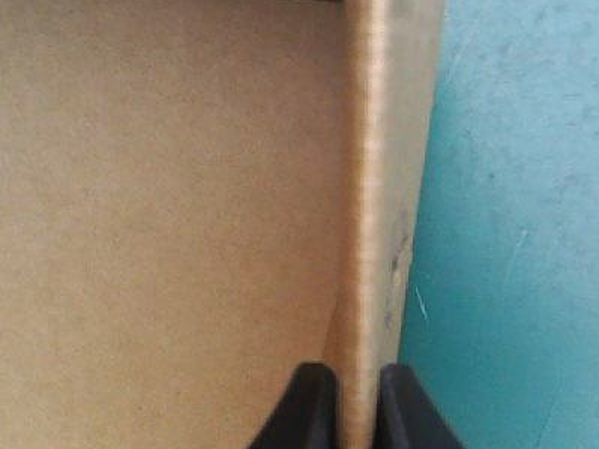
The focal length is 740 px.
In this picture, how far from the camera is point (574, 271), in millimeters? Just the number. 202
Point (296, 445) vs point (110, 392), which is nearer the lens? point (296, 445)
i need the depth for point (485, 319)
Use millimeters. Just the number. 207
How far does the camera sit from point (491, 446), in millimeters? Just the number. 207
Depth to point (455, 135), please. Use millimeters. Just the number. 208
What's the depth to point (541, 341), in millimeters? Just the number. 204
